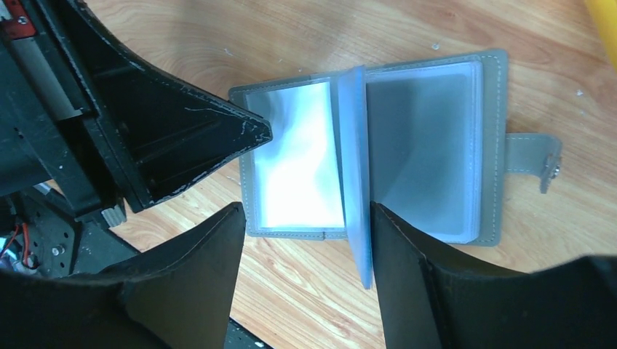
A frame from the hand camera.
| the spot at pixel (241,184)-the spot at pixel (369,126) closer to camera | the spot at pixel (369,126) |
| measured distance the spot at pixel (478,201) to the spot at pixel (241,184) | 15.1 cm |
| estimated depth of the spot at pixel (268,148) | 20.4 cm |
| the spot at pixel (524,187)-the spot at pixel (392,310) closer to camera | the spot at pixel (392,310) |
